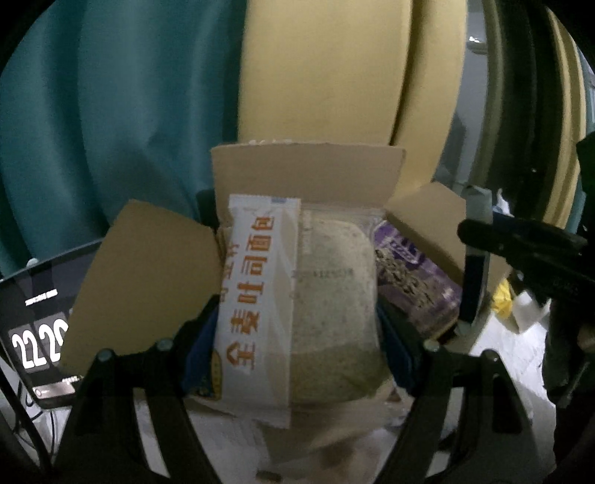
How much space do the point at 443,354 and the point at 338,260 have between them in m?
0.069

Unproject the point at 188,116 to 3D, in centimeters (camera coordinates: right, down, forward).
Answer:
(-13.1, -15.0, 22.5)

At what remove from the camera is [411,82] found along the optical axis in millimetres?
218

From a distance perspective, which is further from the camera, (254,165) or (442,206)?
(442,206)

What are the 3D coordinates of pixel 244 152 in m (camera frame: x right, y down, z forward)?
(-0.053, -0.091, 0.220)

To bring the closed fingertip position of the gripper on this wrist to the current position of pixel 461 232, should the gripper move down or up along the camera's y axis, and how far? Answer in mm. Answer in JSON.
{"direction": "up", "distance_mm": 40}

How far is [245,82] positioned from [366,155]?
17.3cm

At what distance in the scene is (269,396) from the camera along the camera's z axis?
0.257ft

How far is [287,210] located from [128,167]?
0.575ft

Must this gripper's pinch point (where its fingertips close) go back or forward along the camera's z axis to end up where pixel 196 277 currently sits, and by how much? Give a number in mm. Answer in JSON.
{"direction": "forward", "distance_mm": 52}

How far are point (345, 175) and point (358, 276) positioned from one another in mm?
205

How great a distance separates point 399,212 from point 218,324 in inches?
12.86

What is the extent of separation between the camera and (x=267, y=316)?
96 millimetres

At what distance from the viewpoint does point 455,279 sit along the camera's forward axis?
0.775ft

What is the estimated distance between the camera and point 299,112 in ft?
0.720

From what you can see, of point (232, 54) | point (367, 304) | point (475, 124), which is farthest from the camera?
point (475, 124)

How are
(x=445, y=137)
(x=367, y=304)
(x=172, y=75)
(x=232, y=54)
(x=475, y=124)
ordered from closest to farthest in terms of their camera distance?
(x=367, y=304) < (x=172, y=75) < (x=232, y=54) < (x=445, y=137) < (x=475, y=124)

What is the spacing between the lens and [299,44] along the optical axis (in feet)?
0.552

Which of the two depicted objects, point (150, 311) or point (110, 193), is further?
point (110, 193)

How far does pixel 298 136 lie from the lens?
0.237 m

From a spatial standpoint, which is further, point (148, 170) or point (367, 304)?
point (148, 170)

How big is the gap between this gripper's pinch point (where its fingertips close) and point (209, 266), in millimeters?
116

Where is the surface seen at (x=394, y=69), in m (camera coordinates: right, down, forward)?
(0.119, -0.207, 0.198)

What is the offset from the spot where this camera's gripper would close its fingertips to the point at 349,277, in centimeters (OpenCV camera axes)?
(2.7, -1.6, -2.0)

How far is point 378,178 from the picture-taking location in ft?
1.003

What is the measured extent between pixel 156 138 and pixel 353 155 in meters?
0.227

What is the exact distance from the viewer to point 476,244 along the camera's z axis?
0.121 metres
